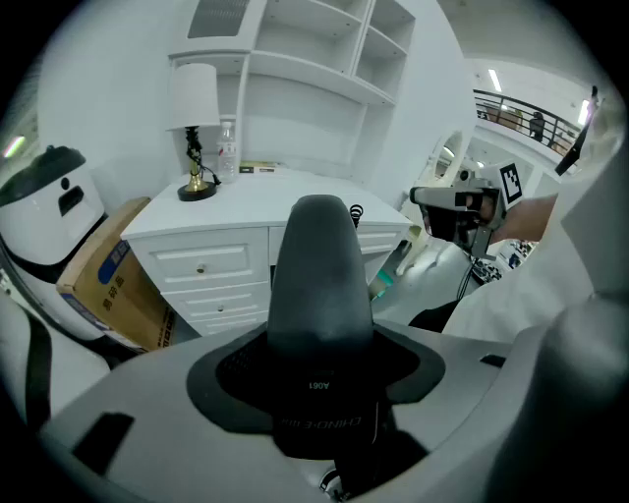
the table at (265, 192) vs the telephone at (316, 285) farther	the table
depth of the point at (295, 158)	75.7 cm
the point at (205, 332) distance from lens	54.7 cm
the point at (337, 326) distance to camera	8.4 cm
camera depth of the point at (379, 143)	66.8 cm
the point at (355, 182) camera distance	89.4 cm
